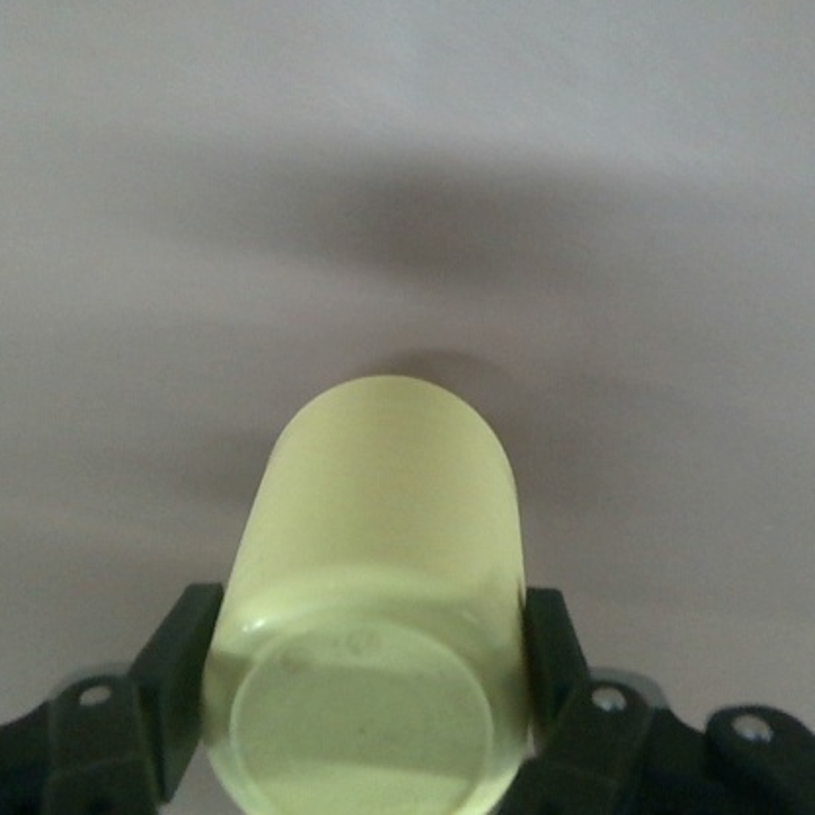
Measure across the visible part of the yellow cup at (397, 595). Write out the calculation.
Actual size ≈ 5.3 cm
Endpoints: (227, 595), (522, 595)
Apparent size = 522 − 227 = 295 px
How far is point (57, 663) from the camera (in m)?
0.288
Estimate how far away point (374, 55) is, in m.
0.231
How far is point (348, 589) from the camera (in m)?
0.119
